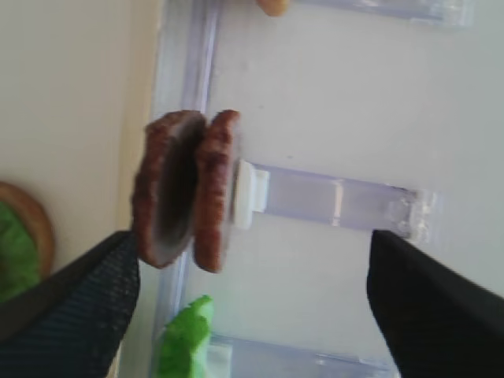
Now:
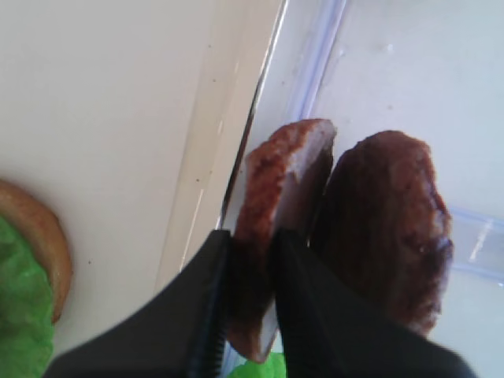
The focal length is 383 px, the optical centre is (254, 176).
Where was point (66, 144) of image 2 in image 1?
[45, 156]
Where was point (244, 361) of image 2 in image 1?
[183, 308]
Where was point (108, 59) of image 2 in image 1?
[67, 98]
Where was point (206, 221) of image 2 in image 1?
hidden
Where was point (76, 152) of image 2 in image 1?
[52, 160]
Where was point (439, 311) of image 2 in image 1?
[220, 195]
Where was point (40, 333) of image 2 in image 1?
[29, 283]
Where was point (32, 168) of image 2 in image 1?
[25, 175]
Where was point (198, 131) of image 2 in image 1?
[129, 137]
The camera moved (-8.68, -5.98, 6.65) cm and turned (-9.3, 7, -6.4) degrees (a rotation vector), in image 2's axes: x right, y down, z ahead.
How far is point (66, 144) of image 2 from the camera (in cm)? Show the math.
In image 1: (45, 156)
Lens distortion: small
With the camera's turn undone = (45, 156) rotated by (9.3, -7, 6.4) degrees = (-20, 59)
Parallax in x = -20 - 66 = -86 px
Pixels from centre = -20 - 254 = -274 px
Depth = (focal length * move right - pixels from centre * move ahead) / parallax = (383 * (-8.68) - (-274) * 6.65) / (-86) = (-3324.44 - (-1822.1)) / (-86) = -1502.34 / (-86) = 17.5 cm
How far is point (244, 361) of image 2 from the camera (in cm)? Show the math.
In image 1: (183, 308)
Lens distortion: small
With the camera's turn undone = (183, 308) rotated by (9.3, -7, 6.4) degrees = (126, 234)
Parallax in y = 234 - 361 = -127 px
Pixels from centre = 234 - 176 = 58 px
Depth = (focal length * move down - pixels from centre * move ahead) / parallax = (383 * (-5.98) - 58 * 6.65) / (-127) = (-2290.34 - 385.7) / (-127) = -2676.04 / (-127) = 21.1 cm
